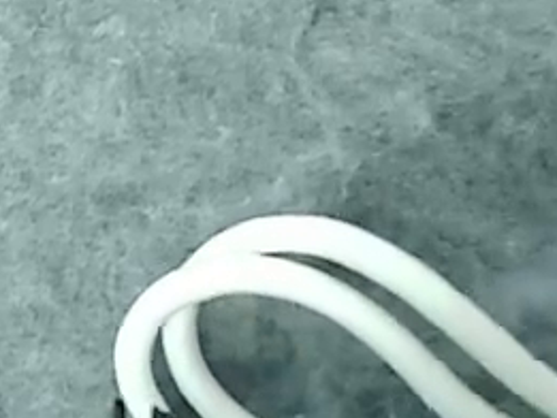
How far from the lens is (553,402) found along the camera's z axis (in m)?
0.14

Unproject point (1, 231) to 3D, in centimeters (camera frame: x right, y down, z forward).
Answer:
(-5.4, 0.4, 18.5)

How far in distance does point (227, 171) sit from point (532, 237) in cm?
5.8

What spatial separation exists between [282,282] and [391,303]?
2.6 centimetres

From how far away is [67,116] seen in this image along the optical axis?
0.19m

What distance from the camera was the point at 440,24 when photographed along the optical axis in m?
0.20

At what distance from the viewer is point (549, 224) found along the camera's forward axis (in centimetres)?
18.1

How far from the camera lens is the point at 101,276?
181 mm

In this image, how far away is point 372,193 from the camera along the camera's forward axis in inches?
7.26

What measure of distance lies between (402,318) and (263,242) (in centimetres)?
2.8

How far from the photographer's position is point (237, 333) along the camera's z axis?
177 millimetres

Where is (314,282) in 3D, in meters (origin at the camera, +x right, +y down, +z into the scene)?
(0.006, 0.011, 0.146)

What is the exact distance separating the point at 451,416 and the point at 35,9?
4.69 inches

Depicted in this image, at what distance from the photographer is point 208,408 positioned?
0.514 feet

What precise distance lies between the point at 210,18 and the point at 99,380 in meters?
0.08

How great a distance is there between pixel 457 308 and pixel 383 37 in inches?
2.74

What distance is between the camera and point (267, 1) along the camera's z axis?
0.652 feet

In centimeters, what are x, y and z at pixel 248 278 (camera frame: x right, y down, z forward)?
(-0.5, 1.1, 14.8)
